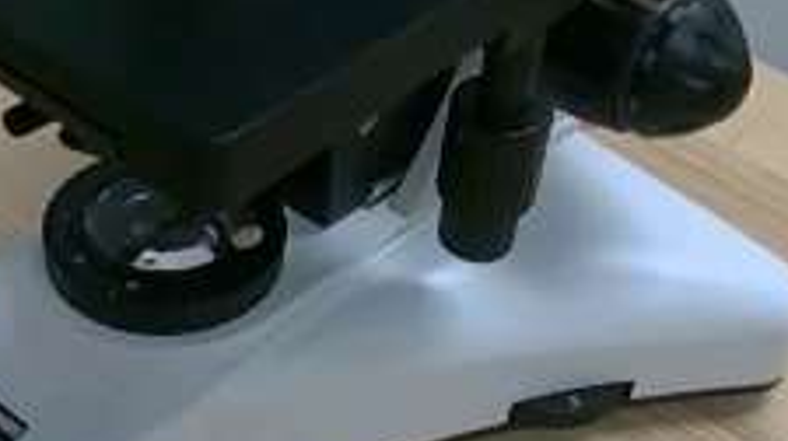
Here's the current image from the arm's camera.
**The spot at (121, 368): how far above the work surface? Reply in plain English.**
Relative to the work surface, the height of the spot at (121, 368) is 7.0 cm.

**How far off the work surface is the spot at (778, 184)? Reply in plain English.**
Measured up from the work surface, the spot at (778, 184) is at 0.0 cm.

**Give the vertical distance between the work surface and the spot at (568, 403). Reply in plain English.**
Measured up from the work surface, the spot at (568, 403) is at 2.3 cm.

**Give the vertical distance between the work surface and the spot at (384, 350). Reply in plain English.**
The spot at (384, 350) is 5.6 cm above the work surface.

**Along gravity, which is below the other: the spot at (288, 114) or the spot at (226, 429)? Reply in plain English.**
Of the spot at (288, 114) and the spot at (226, 429), the spot at (226, 429) is lower.

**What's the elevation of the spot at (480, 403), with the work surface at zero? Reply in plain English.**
Measured up from the work surface, the spot at (480, 403) is at 2.7 cm.

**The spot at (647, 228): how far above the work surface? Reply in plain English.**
The spot at (647, 228) is 5.7 cm above the work surface.

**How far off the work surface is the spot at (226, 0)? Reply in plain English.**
Measured up from the work surface, the spot at (226, 0) is at 19.0 cm.

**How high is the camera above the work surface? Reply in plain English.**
The camera is 34.0 cm above the work surface.

